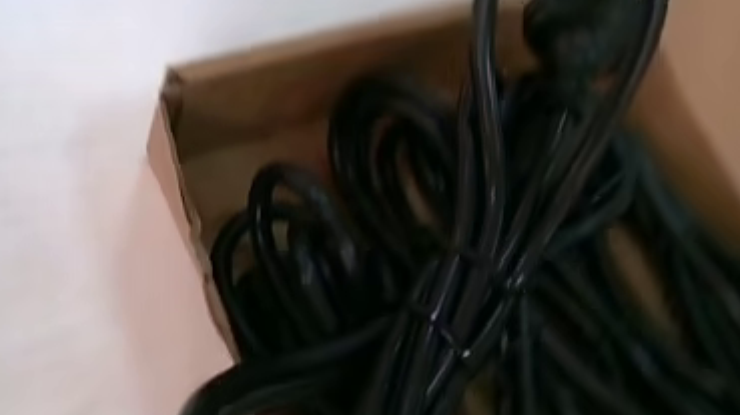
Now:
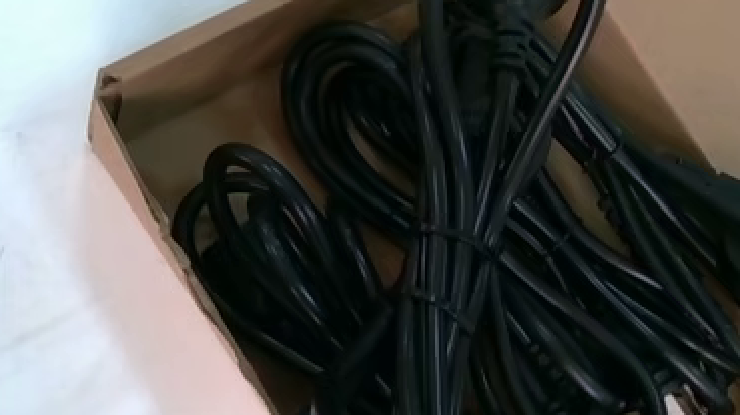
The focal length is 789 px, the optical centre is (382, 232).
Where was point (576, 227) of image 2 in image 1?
[636, 316]
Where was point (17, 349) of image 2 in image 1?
[23, 356]
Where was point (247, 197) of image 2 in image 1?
[289, 226]
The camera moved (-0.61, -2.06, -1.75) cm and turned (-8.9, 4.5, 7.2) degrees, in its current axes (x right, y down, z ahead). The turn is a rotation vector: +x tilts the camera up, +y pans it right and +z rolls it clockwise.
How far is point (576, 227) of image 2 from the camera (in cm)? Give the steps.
Match in image 1: (636, 316)
Lens distortion: small
With the camera's turn undone = (636, 316) rotated by (8.9, -4.5, -7.2) degrees = (570, 165)
Disparity in y = 165 - 227 = -62 px
Pixels from centre = 165 - 232 = -67 px
Depth = (focal length · move down - pixels from centre · move ahead) / disparity = (789 · (-2.06) - (-67) · (-1.75)) / (-62) = (-1625.34 - 117.25) / (-62) = -1742.59 / (-62) = 28.1 cm
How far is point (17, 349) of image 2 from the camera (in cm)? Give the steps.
Match in image 1: (23, 356)
Lens distortion: small
With the camera's turn undone = (23, 356) rotated by (8.9, -4.5, -7.2) degrees = (-36, 284)
Disparity in y = 284 - 349 = -65 px
Pixels from centre = 284 - 232 = 52 px
Depth = (focal length · move down - pixels from centre · move ahead) / disparity = (789 · (-2.06) - 52 · (-1.75)) / (-65) = (-1625.34 - (-91)) / (-65) = -1534.34 / (-65) = 23.6 cm
